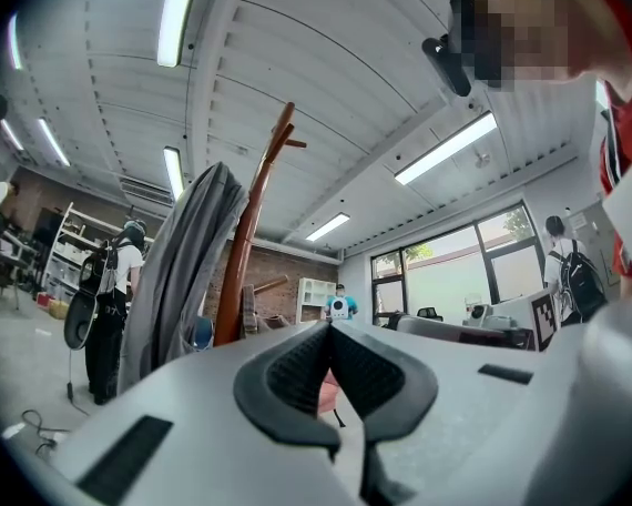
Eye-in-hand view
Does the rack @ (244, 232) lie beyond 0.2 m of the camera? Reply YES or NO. YES
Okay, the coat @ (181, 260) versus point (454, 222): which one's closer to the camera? The coat @ (181, 260)
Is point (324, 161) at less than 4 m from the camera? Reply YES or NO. YES
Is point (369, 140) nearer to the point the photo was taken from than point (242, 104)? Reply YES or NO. NO
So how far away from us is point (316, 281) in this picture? 4.39 m
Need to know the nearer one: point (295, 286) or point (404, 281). Point (404, 281)
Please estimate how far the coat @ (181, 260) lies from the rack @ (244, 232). 0.11 m
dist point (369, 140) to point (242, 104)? 1.43 m
